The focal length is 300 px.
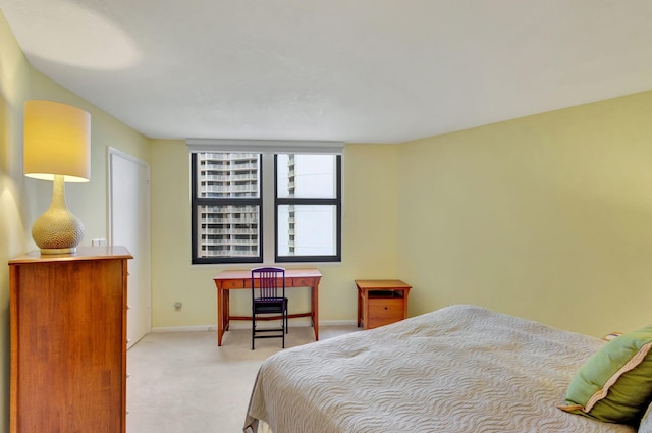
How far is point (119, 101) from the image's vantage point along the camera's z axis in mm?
2402

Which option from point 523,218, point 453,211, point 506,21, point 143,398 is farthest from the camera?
point 453,211

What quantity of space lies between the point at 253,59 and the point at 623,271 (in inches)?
116

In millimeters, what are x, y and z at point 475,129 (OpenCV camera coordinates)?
(1561, -906, 3119)

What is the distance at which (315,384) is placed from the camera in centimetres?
124

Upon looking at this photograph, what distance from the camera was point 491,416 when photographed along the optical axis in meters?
1.04

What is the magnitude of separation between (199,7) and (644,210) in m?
3.00

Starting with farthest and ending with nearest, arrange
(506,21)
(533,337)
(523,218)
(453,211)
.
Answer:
(453,211) → (523,218) → (533,337) → (506,21)

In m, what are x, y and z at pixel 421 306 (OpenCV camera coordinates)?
(1.19, 1.12, 3.73)

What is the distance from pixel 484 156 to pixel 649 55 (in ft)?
4.72

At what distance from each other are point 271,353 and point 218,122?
7.89ft

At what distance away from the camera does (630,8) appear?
1.28 m

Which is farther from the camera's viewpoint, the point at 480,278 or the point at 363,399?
the point at 480,278

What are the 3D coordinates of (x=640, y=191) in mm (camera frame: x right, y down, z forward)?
(2206, -179, 2094)

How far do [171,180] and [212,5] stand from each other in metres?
2.81

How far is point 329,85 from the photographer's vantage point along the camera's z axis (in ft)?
6.77

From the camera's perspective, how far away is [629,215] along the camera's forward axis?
2.14 meters

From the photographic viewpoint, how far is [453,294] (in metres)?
3.36

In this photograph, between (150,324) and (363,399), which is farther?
(150,324)

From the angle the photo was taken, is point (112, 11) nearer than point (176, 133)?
Yes

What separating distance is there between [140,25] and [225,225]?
270 centimetres

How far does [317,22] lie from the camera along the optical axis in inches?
54.9

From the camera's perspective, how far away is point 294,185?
13.0 feet
